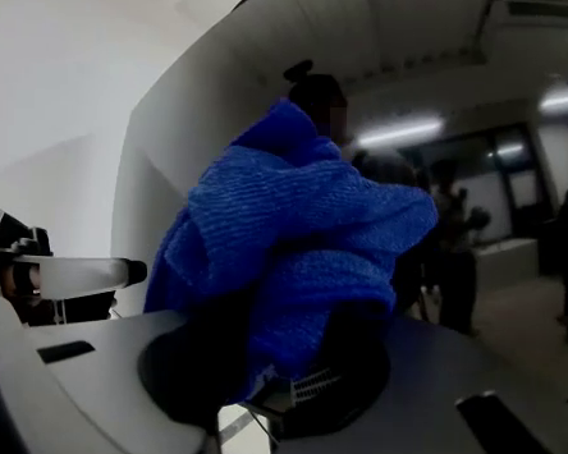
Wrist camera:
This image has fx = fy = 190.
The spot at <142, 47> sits 586 millimeters from the camera.
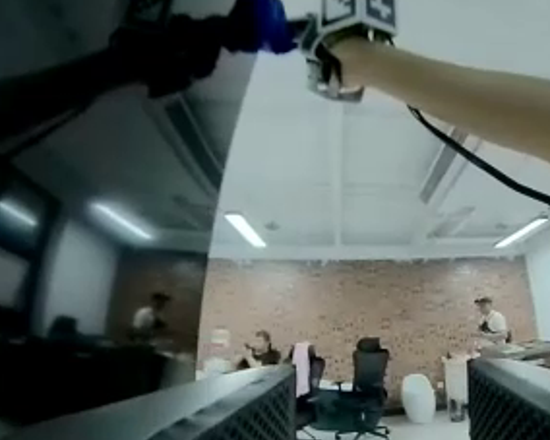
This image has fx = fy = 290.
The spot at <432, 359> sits 3723 millimeters from the camera.
